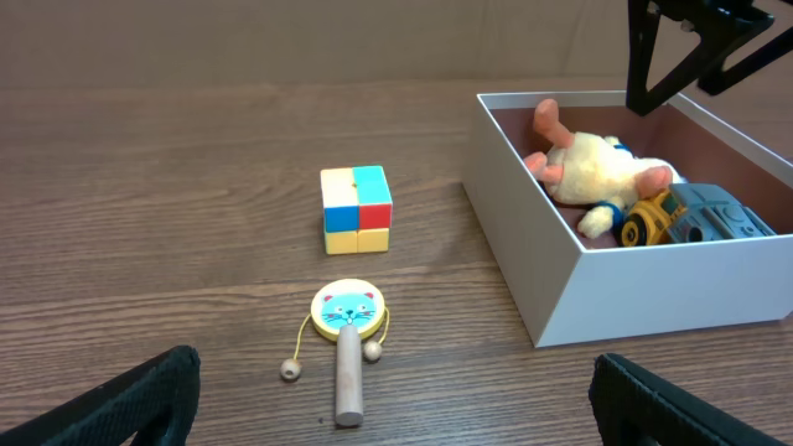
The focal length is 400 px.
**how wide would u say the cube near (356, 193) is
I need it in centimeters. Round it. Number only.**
5

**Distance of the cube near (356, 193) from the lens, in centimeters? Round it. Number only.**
30

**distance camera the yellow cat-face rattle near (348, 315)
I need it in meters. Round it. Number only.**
0.27

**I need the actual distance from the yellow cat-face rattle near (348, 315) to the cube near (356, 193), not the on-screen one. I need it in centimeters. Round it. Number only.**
9

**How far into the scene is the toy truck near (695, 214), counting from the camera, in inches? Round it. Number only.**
11

